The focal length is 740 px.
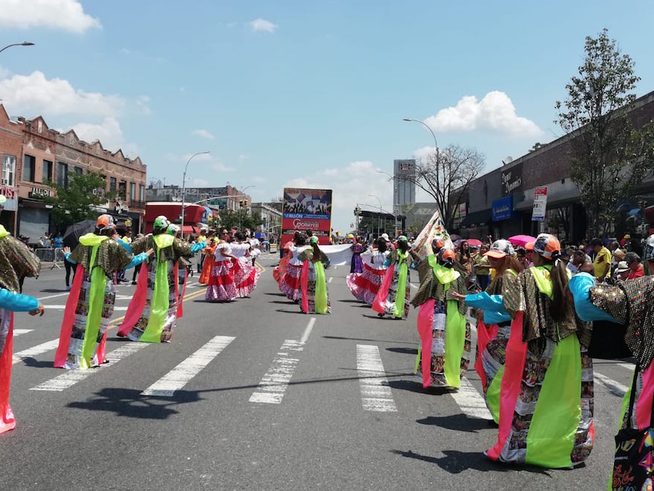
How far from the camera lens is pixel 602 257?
50.6ft

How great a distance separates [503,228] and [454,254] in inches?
1549

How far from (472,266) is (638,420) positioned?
908cm

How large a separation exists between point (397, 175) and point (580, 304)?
58.7 meters

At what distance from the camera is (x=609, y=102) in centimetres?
1983

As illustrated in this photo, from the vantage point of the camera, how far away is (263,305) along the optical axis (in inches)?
741

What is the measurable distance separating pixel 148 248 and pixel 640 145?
14924mm

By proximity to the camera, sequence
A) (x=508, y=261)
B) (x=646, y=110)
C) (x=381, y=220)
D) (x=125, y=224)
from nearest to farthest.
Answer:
1. (x=508, y=261)
2. (x=125, y=224)
3. (x=646, y=110)
4. (x=381, y=220)

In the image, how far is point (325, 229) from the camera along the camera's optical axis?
3698 centimetres

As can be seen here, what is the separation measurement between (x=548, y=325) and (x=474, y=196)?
167 ft

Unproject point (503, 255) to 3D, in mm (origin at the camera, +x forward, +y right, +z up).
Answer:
(7137, 1685, -96)

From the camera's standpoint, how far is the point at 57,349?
8.84 m

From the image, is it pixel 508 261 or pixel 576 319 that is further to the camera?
pixel 508 261

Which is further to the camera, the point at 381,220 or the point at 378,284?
the point at 381,220

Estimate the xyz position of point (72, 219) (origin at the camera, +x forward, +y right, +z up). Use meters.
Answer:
(42.59, -14.61, 1.49)

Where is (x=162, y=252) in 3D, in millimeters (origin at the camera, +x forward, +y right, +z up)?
(10999, -2439, -95)

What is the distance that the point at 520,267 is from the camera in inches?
281

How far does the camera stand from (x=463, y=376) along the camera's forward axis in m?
9.49

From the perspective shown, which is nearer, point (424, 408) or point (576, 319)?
point (576, 319)

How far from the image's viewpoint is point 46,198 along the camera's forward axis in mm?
43131

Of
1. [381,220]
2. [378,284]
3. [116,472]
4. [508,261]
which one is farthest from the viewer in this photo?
[381,220]

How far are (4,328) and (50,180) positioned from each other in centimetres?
4596

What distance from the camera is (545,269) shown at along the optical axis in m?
5.63
